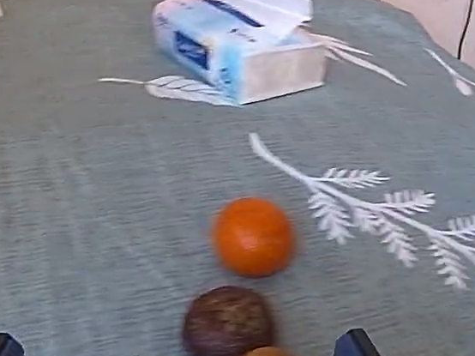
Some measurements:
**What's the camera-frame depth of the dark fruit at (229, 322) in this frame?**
21.3 centimetres

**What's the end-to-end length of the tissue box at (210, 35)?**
15.0 centimetres

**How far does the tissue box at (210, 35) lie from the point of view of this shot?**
39.4 centimetres

